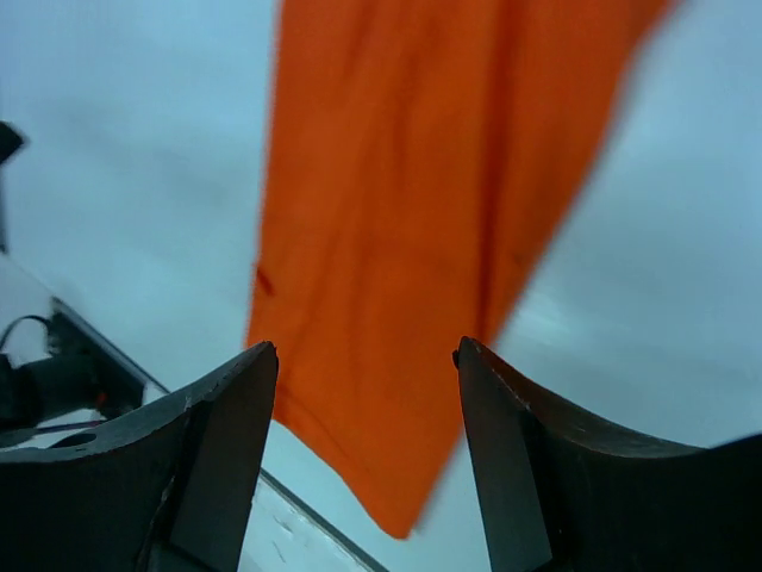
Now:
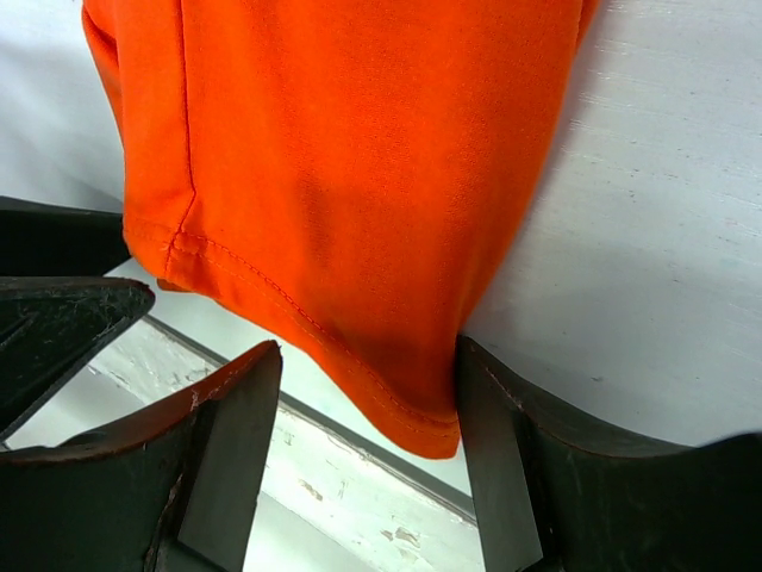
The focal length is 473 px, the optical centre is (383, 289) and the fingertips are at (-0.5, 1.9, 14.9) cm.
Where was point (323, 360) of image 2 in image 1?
[344, 473]
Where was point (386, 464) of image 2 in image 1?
[350, 551]
